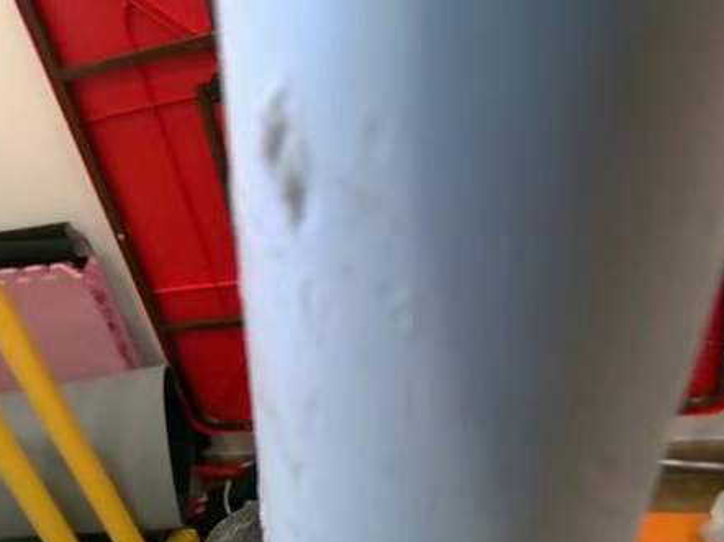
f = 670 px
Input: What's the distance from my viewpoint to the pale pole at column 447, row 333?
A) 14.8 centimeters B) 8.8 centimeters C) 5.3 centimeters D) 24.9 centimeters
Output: C
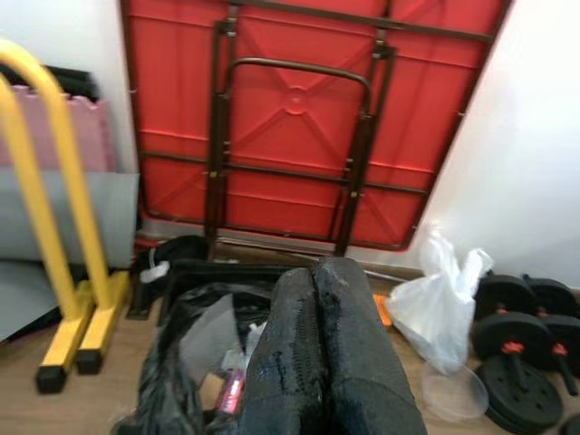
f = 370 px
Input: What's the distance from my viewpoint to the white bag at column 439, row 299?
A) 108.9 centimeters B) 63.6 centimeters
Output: A
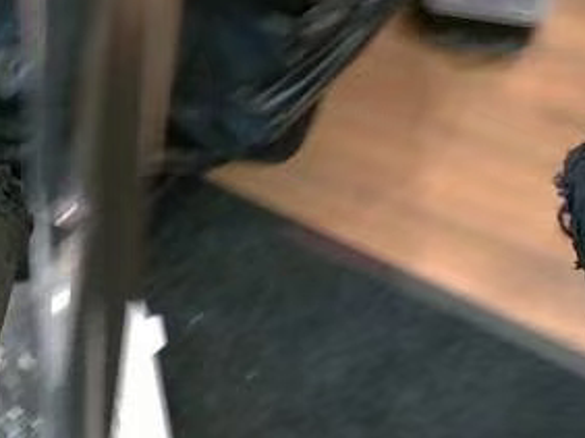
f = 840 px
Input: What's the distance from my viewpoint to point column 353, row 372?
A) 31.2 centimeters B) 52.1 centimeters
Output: B
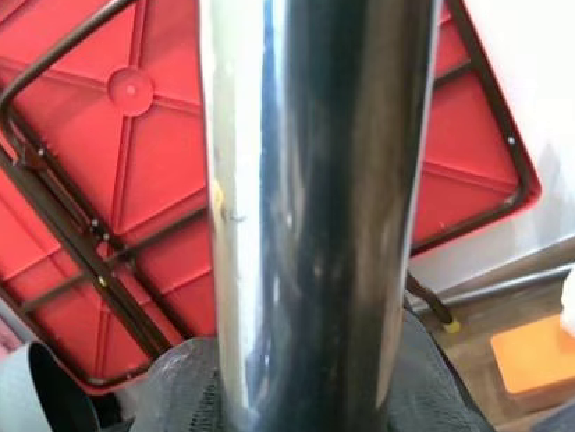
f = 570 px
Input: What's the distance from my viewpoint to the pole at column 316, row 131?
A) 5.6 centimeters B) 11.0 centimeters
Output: A
